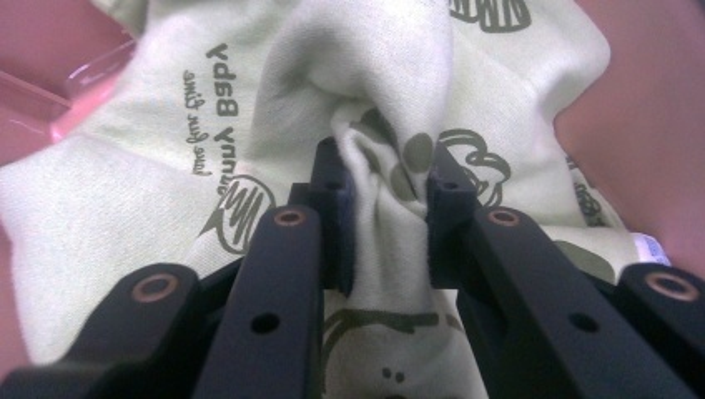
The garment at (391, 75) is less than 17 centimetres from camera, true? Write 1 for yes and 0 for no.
1
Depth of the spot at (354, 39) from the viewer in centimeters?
Around 9.1 centimetres
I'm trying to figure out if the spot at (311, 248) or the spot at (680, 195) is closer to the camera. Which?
The spot at (311, 248)
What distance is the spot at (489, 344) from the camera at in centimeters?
Around 7.2 centimetres
